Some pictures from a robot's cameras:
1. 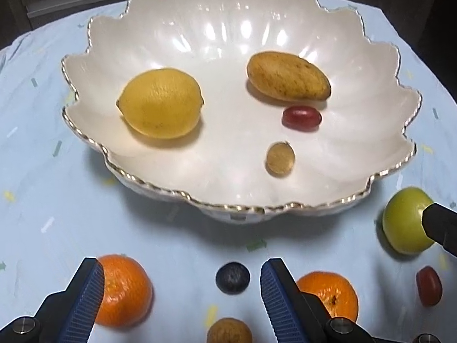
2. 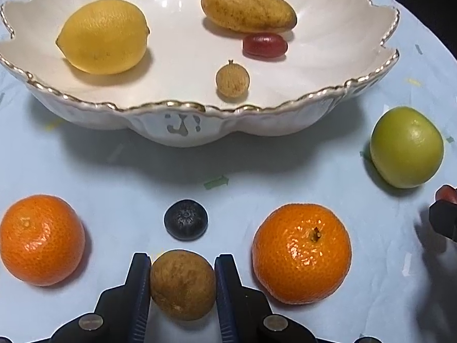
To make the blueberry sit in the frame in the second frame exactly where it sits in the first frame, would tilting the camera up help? yes
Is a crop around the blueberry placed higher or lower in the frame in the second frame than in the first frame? higher
